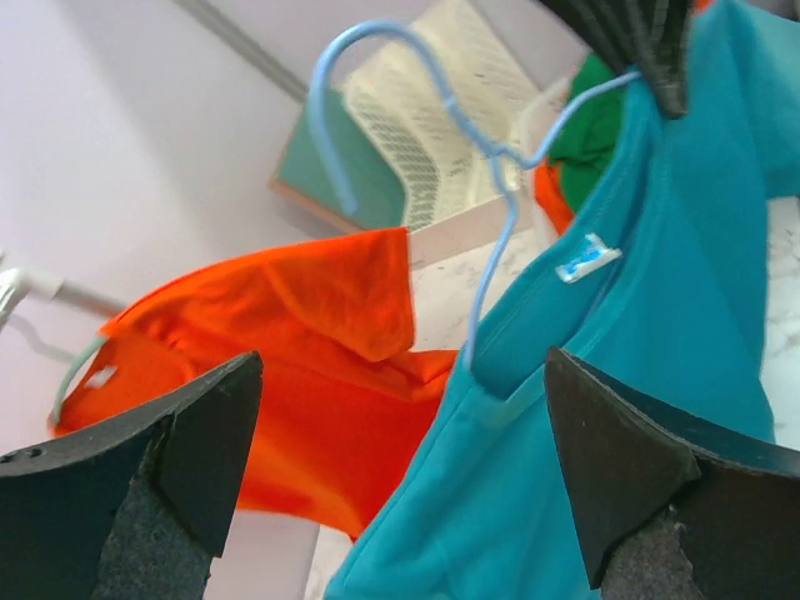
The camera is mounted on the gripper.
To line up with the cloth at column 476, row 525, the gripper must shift right.
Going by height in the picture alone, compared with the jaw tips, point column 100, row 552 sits lower.
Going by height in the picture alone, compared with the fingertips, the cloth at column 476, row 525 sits lower.
